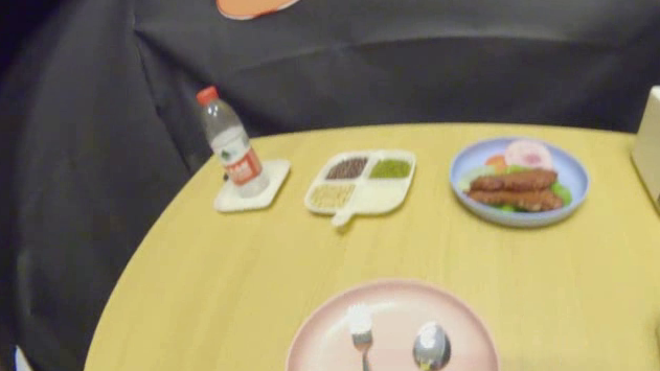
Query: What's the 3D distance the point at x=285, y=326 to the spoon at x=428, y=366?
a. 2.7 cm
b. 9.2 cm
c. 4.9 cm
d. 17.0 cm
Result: d
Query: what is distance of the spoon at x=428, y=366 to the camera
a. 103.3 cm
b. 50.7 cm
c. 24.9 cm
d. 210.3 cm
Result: c
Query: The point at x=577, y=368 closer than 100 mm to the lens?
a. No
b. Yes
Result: a
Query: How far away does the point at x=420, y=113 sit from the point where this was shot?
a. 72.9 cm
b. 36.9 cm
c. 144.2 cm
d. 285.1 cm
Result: a
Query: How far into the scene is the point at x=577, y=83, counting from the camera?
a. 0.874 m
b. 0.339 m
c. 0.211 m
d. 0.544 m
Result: d
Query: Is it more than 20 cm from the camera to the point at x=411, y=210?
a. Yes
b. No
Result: a
